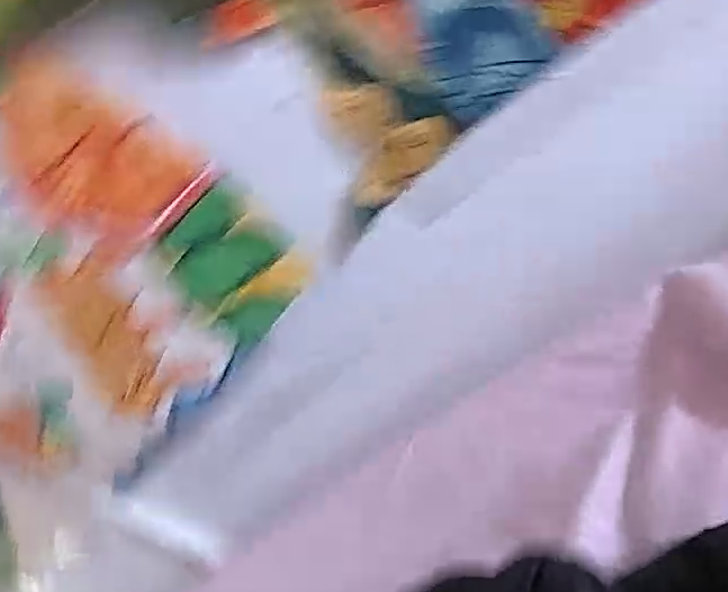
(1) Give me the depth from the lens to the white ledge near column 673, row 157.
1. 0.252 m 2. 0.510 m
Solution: 1.
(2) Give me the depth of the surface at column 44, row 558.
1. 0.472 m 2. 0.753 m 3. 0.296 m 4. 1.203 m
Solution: 1.
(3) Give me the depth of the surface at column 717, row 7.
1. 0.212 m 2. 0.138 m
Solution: 1.
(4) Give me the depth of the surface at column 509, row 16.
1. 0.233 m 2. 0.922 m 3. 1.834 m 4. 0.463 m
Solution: 1.
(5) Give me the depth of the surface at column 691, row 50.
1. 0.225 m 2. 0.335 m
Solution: 1.
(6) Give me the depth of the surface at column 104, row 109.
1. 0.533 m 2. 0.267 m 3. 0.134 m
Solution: 2.
